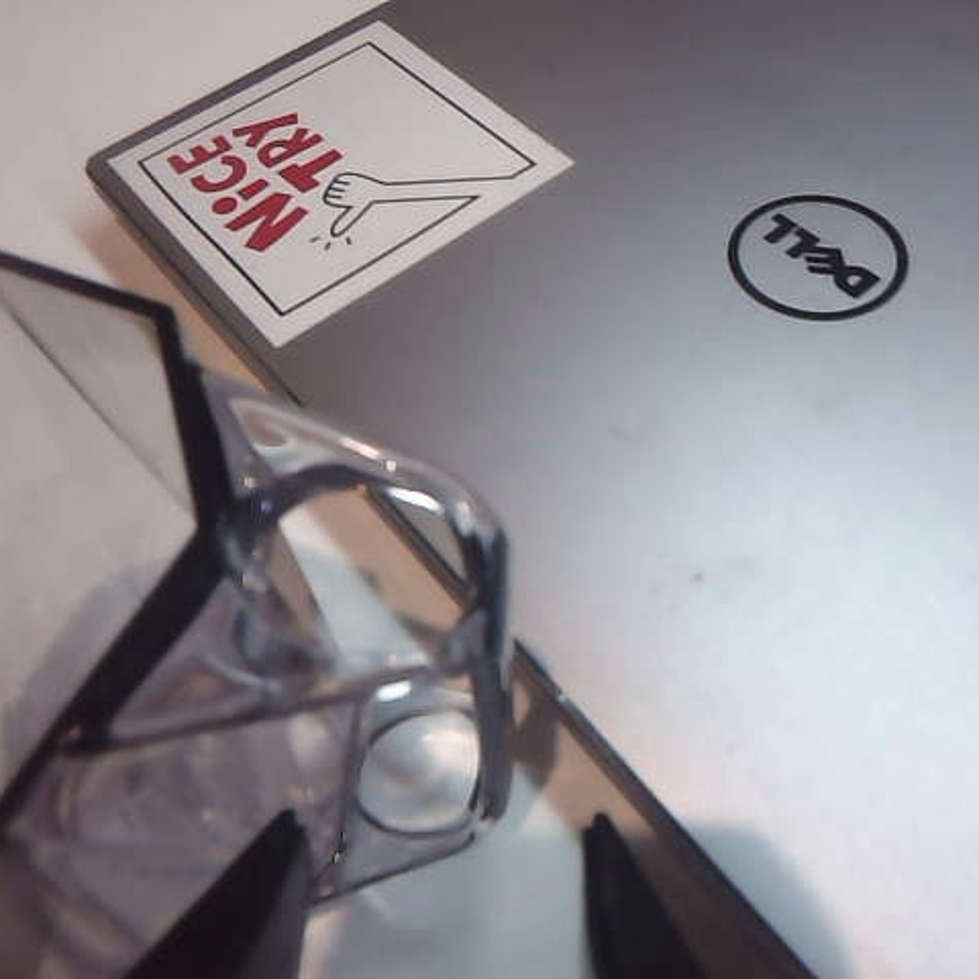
Aligning the TCP with the laptop requires a shift to the right.
Measured in the wrist cam image, the white-and-red sticker's vertical distance from the end effector's aim line is 24 millimeters up.
Measured from the fingertips, the small round logo is 167 millimeters away.
Along the gripper's pointing direction, the laptop lies ahead of the fingertips by 128 millimeters.
